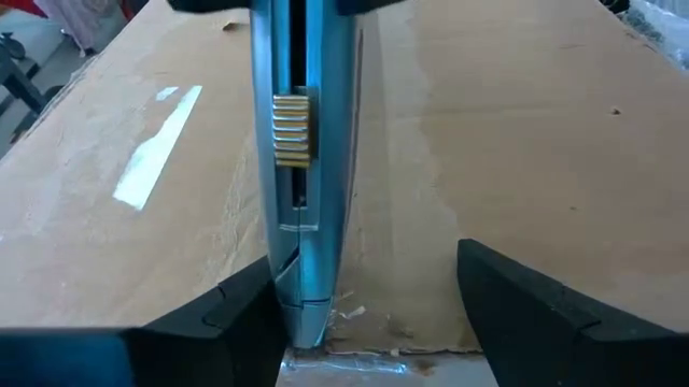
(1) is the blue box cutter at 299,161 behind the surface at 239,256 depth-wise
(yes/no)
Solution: no
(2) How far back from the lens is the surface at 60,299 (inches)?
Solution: 5.1 inches
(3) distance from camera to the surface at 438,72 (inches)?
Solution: 8.0 inches
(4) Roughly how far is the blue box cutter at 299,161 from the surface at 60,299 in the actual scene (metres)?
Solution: 0.128 metres
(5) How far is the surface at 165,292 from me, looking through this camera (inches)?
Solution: 5.0 inches
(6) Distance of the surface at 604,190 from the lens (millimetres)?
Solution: 135 millimetres
